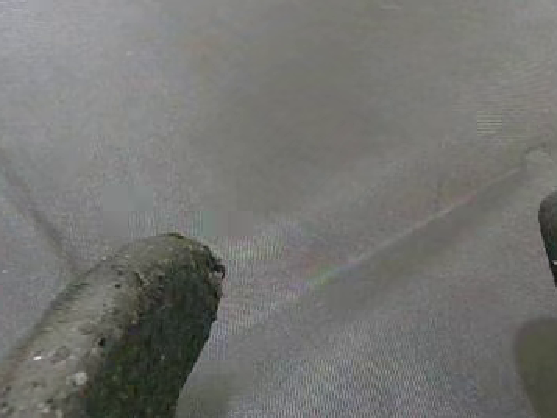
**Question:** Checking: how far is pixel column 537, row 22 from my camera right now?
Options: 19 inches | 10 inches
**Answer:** 10 inches

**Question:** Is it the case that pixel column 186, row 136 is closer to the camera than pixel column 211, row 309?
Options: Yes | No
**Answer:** No

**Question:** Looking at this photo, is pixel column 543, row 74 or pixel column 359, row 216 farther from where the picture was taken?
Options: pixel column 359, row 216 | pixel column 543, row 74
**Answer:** pixel column 543, row 74

